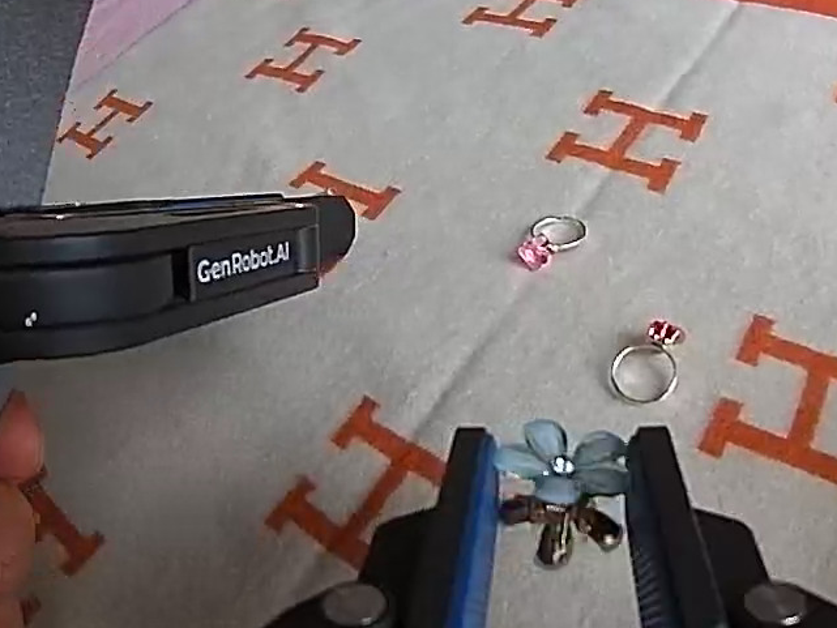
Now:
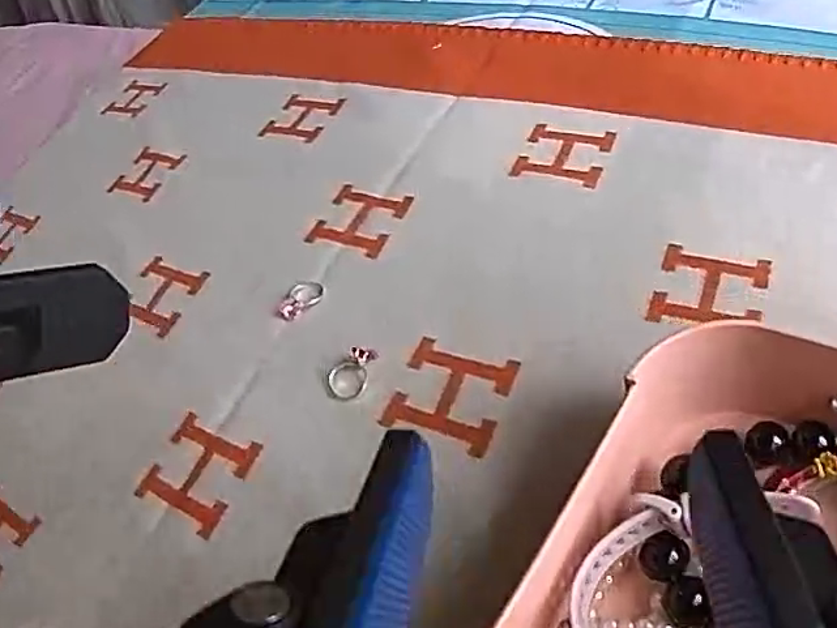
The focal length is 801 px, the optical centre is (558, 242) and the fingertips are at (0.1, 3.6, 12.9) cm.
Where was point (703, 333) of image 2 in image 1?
out of view
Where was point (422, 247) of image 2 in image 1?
[730, 184]
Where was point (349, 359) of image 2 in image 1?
[644, 339]
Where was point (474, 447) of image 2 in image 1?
out of view
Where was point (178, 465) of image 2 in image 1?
[342, 485]
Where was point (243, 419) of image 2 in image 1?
[459, 420]
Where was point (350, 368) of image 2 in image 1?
[645, 354]
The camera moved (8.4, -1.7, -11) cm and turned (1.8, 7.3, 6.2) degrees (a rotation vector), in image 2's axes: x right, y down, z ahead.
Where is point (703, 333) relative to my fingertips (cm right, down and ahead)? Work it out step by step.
Same point in image 1: out of view, so can't triangulate
Depth ≈ 24.6 cm
Right of the camera = (x - centre x) × depth / focal length = (703 - 558) × 24.6 / 801 = 4.5 cm
Down from the camera = (y - centre y) × depth / focal length = (333 - 242) × 24.6 / 801 = 2.8 cm
Offset = (right, down, depth) - fingertips = (4.5, 2.8, 24.6) - (0.1, 3.6, 12.9) = (4.4, -0.8, 11.7) cm
Would closing now pinch that exact spot? no
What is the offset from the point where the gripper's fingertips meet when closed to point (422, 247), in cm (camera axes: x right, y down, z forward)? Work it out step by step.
Same point in image 1: (730, 184)
Lens distortion: small
With the camera's turn undone = (730, 184) rotated by (-1.8, -7.3, -6.2) degrees = (620, 198)
Shift in x = 620 - 422 = 198 px
Pixels from centre = 620 - 558 = 62 px
Depth = (focal length × move right - pixels from centre × move ahead) / shift = (801 × 8.4 - 62 × (-11)) / 198 = (6728.4 - (-682)) / 198 = 7410.4 / 198 = 37.4 cm
Right of the camera = (x - centre x) × depth / focal length = (422 - 558) × 37.4 / 801 = -6.4 cm
Down from the camera = (y - centre y) × depth / focal length = (247 - 242) × 37.4 / 801 = 0.2 cm
Offset = (right, down, depth) - fingertips = (-6.4, 0.2, 37.4) - (0.1, 3.6, 12.9) = (-6.5, -3.4, 24.5) cm
Would closing now pinch that exact spot? no
